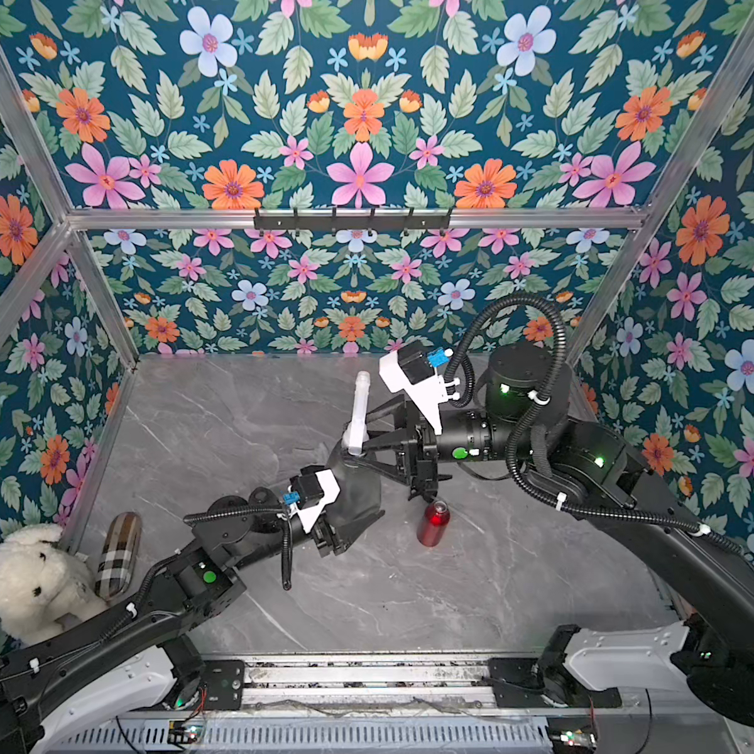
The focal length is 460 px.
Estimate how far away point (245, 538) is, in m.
0.524
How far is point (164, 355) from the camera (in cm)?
127.0
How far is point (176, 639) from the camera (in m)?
0.677
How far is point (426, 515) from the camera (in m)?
0.846
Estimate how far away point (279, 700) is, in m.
0.736
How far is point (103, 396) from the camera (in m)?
1.161
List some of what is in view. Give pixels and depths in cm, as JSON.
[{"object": "plaid cylinder pouch", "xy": [118, 552], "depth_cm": 86.7}, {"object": "red can", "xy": [431, 529], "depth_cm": 87.3}]
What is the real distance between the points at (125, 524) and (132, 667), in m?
0.350
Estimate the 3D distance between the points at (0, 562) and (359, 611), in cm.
57.9
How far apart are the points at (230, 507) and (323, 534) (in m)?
0.128
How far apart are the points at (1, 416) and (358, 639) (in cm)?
73.4
